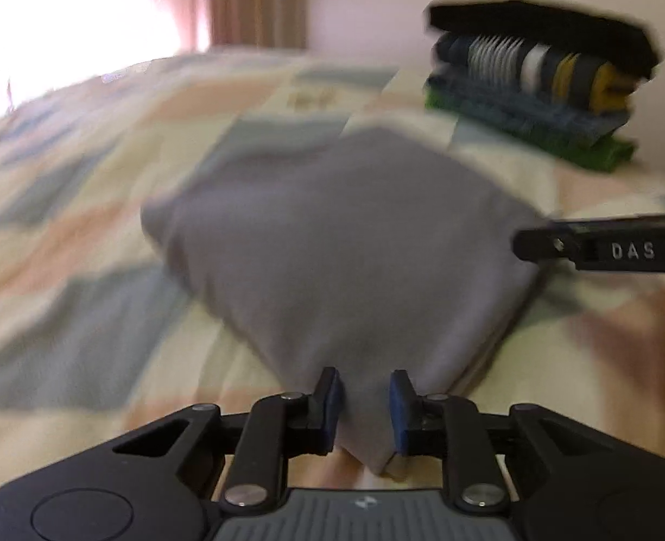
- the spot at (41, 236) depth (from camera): 30.5 cm.
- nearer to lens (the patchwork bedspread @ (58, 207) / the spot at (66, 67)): The patchwork bedspread @ (58, 207).
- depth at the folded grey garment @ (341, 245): 20.4 cm.
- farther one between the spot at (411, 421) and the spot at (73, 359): The spot at (73, 359).
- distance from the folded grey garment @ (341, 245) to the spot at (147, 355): 11.5 cm.
